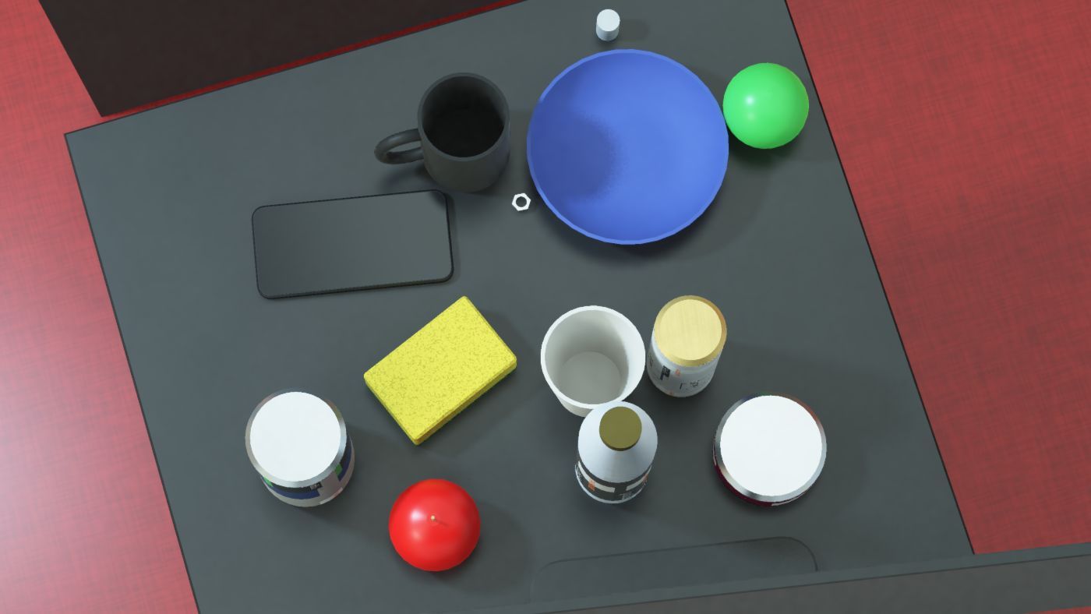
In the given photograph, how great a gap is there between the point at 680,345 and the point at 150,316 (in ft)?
1.405

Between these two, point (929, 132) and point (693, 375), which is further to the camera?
point (929, 132)

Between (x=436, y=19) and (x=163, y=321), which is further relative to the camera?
(x=436, y=19)

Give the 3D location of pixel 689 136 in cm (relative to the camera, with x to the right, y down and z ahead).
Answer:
(11.3, -13.4, 217.4)

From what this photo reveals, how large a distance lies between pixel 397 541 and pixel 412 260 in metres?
0.227

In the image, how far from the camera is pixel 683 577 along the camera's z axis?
2.100m

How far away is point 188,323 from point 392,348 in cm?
15.9

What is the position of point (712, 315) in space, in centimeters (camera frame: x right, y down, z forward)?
(12.2, 0.7, 201.6)

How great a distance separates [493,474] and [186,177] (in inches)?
13.30

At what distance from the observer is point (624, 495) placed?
208.9 centimetres

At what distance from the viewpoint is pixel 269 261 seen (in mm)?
2151

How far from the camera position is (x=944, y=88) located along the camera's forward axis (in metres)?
2.852

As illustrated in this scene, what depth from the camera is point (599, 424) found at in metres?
1.953

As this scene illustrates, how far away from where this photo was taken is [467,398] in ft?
6.903

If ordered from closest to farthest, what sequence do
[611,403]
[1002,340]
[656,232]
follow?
[611,403]
[656,232]
[1002,340]

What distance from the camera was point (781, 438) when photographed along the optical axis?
2.098 m

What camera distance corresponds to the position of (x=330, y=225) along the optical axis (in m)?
2.157
